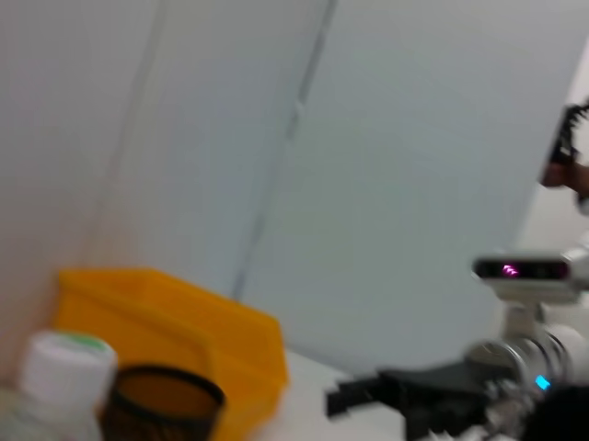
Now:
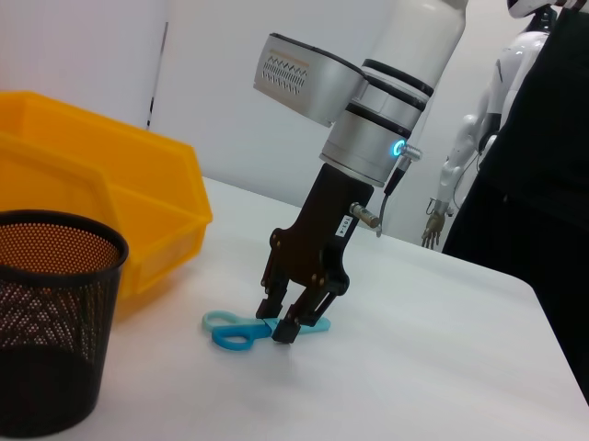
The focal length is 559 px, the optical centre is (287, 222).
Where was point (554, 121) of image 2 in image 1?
out of view
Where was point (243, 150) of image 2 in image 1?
[315, 324]
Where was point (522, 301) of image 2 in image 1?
out of view
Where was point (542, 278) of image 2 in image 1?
out of view
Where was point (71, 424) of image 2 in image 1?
out of view
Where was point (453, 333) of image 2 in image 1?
out of view
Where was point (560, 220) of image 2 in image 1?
out of view
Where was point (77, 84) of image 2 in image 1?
[183, 260]
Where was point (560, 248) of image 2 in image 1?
out of view
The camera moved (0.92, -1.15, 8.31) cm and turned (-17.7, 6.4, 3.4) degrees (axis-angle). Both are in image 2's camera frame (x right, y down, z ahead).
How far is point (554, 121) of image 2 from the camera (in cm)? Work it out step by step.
Same point in image 1: out of view, so can't triangulate
Depth ≈ 101.0 cm
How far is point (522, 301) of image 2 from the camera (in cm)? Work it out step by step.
Same point in image 1: out of view, so can't triangulate
Depth ≈ 70.5 cm
